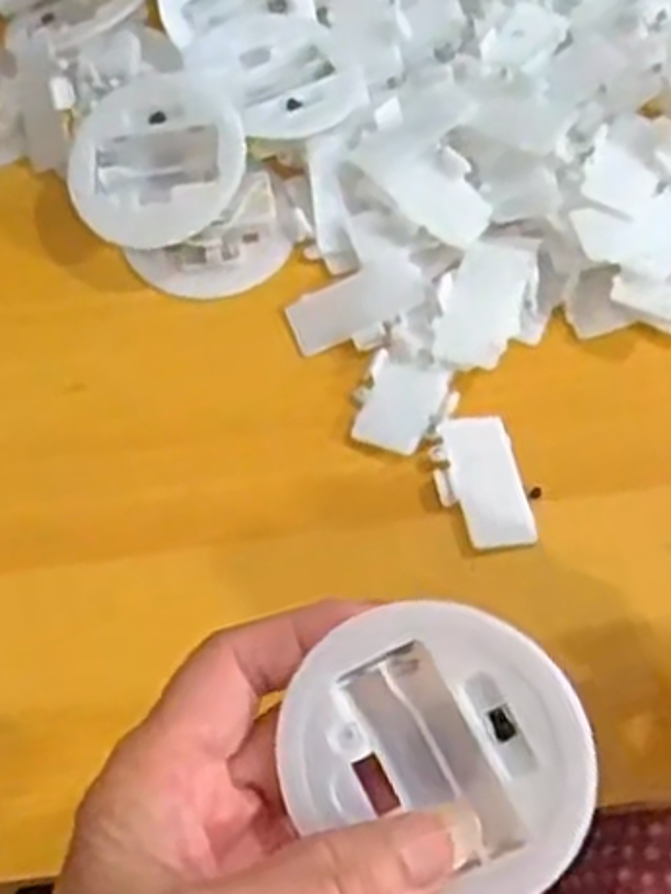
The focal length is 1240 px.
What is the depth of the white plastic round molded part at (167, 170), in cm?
46.3
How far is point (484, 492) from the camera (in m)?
0.414
